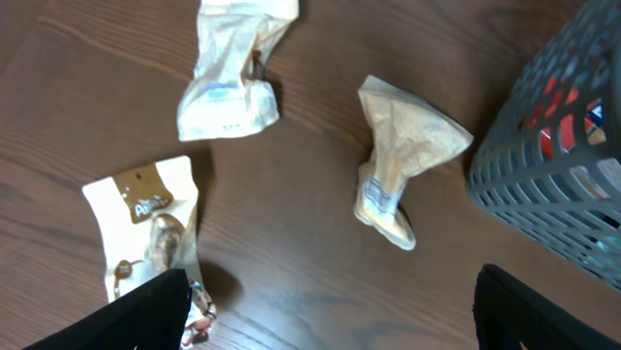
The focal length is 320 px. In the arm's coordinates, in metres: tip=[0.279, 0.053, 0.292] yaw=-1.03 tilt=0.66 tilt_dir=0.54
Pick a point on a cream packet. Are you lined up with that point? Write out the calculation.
Cream packet: pixel (227, 105)
Going straight down, the gripper lands at: (309, 252)
Gap right in the image ≈ -0.100 m
Gap up in the image ≈ 0.170 m
Image right, in the arm's axes = (cos(yaw), sin(yaw)) = (cos(-1.03), sin(-1.03)) = (0.515, -0.857)
Image up, in the arm's axes = (-sin(yaw), cos(yaw)) = (0.857, 0.515)
Move = gap right × image right + gap up × image up = -0.100 × (0.515, -0.857) + 0.170 × (0.857, 0.515) = (0.094, 0.173) m
New position = tip + move = (0.279, 0.053) + (0.094, 0.173) = (0.373, 0.226) m
Length of the move = √(0.094² + 0.173²) = 0.197 m
Lined up (within 0.02 m)? 0.197 ≥ 0.02, so no
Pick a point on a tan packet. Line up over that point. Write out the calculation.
Tan packet: pixel (141, 199)
Going straight down, the gripper lands at: (309, 252)
Gap right in the image ≈ -0.208 m
Gap up in the image ≈ 0.060 m
Image right, in the arm's axes = (cos(yaw), sin(yaw)) = (cos(-1.03), sin(-1.03)) = (0.515, -0.857)
Image up, in the arm's axes = (-sin(yaw), cos(yaw)) = (0.857, 0.515)
Move = gap right × image right + gap up × image up = -0.208 × (0.515, -0.857) + 0.060 × (0.857, 0.515) = (-0.056, 0.209) m
New position = tip + move = (0.279, 0.053) + (-0.056, 0.209) = (0.223, 0.262) m
Length of the move = √((-0.056)² + 0.209²) = 0.216 m
Lined up before moving (within 0.02 m)? 0.216 ≥ 0.02, so no
